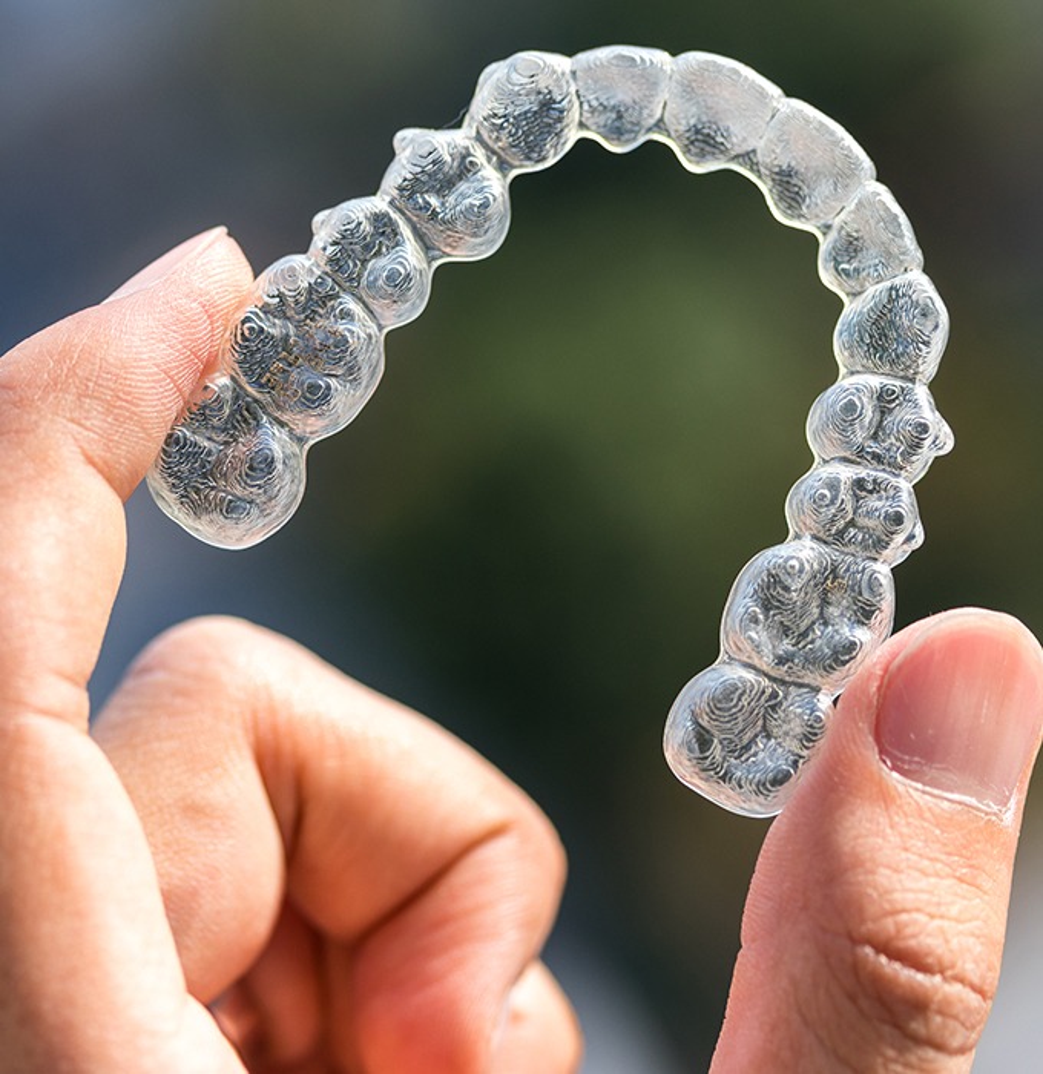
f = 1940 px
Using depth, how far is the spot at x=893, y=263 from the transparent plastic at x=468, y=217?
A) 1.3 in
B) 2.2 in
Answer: A
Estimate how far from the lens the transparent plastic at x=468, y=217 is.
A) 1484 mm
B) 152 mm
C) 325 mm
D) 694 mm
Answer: B
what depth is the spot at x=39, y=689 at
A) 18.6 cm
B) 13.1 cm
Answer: B
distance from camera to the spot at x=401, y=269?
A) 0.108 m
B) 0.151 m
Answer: B
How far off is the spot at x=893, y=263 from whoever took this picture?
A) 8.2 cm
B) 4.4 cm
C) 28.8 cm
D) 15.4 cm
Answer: D
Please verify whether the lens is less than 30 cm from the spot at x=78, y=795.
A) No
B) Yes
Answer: B
